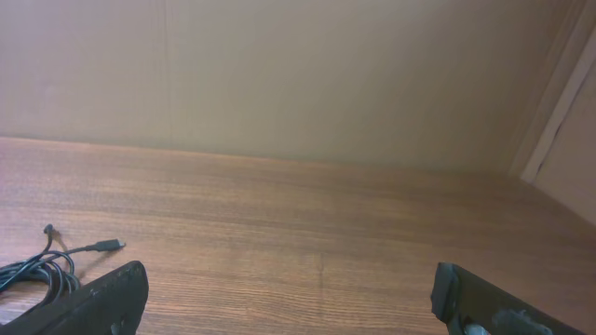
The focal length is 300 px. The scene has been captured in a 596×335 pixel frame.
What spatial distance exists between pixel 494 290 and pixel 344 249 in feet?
1.078

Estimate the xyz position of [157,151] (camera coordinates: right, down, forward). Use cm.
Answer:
(-28.0, -3.2, 61.5)

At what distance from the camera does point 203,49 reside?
0.559 metres

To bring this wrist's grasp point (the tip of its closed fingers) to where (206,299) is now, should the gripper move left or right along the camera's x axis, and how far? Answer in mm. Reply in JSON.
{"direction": "left", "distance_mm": 90}

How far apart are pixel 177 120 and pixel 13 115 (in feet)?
1.083

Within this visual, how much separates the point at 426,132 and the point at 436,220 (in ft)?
0.745

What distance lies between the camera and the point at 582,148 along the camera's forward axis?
545mm

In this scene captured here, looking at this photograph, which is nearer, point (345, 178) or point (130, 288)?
point (130, 288)

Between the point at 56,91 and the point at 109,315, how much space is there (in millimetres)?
689

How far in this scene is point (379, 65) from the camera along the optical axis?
57.5 cm

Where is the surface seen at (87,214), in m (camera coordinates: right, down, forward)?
(-0.284, 0.065, 0.409)

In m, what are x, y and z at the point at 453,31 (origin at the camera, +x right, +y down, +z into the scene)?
(0.290, -0.249, 0.549)

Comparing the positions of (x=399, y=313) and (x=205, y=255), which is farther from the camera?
(x=205, y=255)

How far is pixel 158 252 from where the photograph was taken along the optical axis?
1.168 ft

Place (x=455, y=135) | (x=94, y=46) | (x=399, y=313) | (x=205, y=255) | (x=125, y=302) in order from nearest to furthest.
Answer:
(x=125, y=302), (x=399, y=313), (x=205, y=255), (x=94, y=46), (x=455, y=135)

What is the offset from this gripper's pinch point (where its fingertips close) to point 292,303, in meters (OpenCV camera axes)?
(-0.002, 0.106, 0.214)

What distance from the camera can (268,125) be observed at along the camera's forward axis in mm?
623

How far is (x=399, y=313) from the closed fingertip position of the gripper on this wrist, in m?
0.268

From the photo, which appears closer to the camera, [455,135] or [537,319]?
[537,319]

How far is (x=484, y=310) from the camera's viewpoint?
0.240 feet

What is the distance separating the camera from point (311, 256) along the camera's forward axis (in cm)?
37.5

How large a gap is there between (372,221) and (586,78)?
49.6cm

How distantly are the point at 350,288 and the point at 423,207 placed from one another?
0.796 feet

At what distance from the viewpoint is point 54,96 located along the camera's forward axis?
0.592 meters

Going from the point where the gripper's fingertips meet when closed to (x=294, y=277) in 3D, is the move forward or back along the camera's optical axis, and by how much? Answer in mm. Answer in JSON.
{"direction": "forward", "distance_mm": 246}

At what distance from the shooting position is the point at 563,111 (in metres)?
0.586

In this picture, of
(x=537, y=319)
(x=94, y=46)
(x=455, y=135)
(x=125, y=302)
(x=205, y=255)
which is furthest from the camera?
(x=455, y=135)
